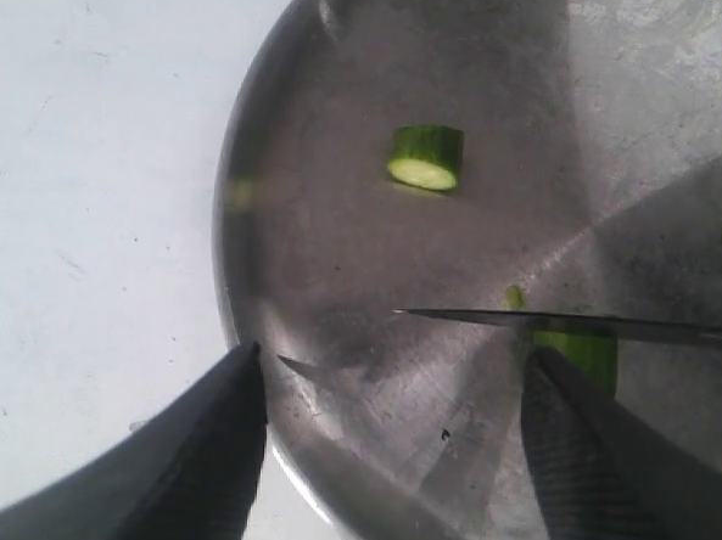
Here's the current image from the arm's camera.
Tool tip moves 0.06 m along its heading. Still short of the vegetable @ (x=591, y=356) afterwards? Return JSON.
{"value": false}
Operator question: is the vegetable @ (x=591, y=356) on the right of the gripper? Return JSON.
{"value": true}
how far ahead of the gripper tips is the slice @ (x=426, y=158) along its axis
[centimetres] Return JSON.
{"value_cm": 6.6}
